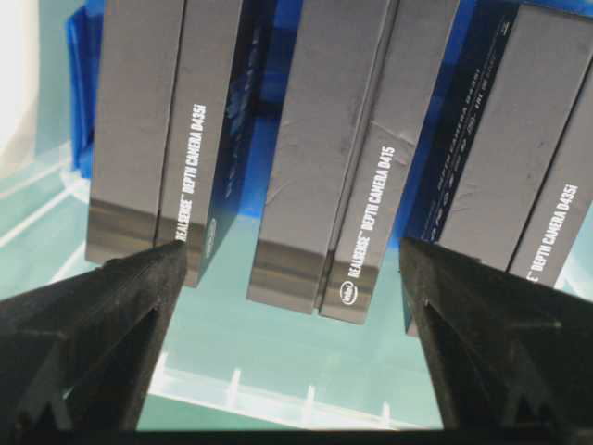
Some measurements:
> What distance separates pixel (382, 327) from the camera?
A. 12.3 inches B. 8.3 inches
A. 12.3 inches
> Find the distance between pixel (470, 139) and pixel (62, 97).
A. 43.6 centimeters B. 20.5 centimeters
B. 20.5 centimeters
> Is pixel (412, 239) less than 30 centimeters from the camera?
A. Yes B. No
A. Yes
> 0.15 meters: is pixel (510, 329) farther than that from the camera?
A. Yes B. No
B. No
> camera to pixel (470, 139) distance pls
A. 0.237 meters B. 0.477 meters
A. 0.237 meters
